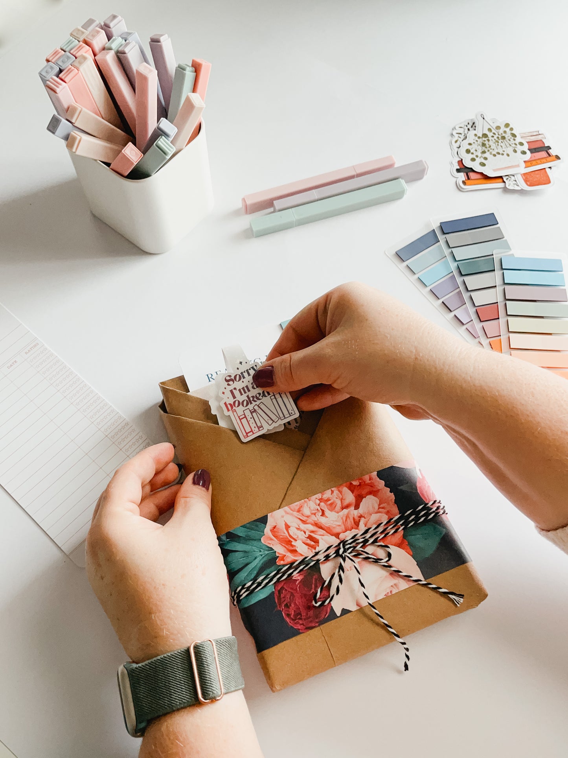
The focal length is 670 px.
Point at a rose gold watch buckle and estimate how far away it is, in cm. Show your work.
Pixel: (197, 672)
Opposite edges: (201, 640), (210, 702)
Size in the image = sqrt((210 - 201)^2 + (702 - 640)^2) = 63 px
True size: about 3.1 cm
Distance from the camera = focal length * true size / size in the image = 670 * 3.1 / 63 = 33.0 cm
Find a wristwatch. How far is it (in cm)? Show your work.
Pixel: (178, 681)
Opposite edges: (122, 705), (237, 656)
Size in the image = sqrt((237 - 122)^2 + (705 - 656)^2) = 125 px
True size: about 6.1 cm
Distance from the camera = focal length * true size / size in the image = 670 * 6.1 / 125 = 32.7 cm
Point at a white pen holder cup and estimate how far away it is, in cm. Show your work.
Pixel: (151, 197)
Opposite edges: (89, 201), (211, 192)
Size in the image = sqrt((211 - 89)^2 + (201 - 192)^2) = 122 px
True size: about 8.6 cm
Distance from the camera = focal length * true size / size in the image = 670 * 8.6 / 122 = 47.2 cm
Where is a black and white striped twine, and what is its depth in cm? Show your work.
Pixel: (356, 555)
Opposite edges: (231, 593), (444, 511)
Size in the image = sqrt((444 - 231)^2 + (593 - 511)^2) = 228 px
True size: about 13.3 cm
Distance from the camera = focal length * true size / size in the image = 670 * 13.3 / 228 = 39.1 cm
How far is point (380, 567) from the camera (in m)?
0.388
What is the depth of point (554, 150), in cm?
54.7
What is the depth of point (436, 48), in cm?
60.1
